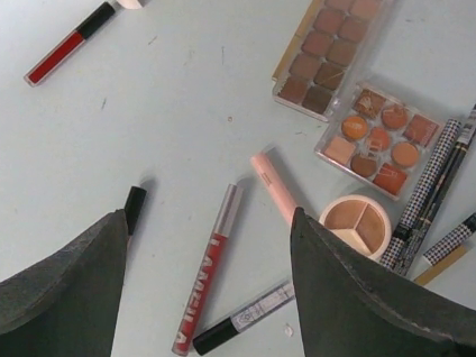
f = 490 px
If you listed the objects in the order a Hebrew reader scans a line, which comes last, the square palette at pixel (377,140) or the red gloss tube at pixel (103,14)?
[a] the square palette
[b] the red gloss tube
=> b
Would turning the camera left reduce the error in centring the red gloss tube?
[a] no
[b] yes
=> b
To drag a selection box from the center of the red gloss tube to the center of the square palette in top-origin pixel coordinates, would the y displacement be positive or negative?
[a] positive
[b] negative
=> a
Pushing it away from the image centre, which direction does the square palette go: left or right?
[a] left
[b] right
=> b
